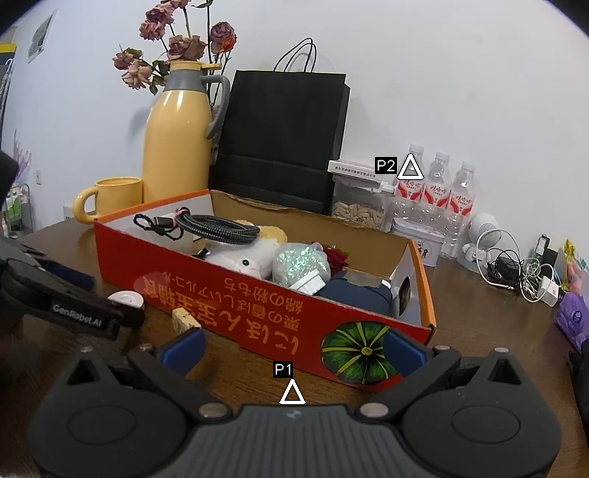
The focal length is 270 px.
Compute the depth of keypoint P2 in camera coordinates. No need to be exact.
In camera coordinates, keypoint P2 has a depth of 53 centimeters.
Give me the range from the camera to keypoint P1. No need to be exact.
Measured from the camera, keypoint P1 is 18 centimeters away.
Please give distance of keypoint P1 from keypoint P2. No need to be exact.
In the real scene, keypoint P1 and keypoint P2 are separated by 52 centimeters, point to point.
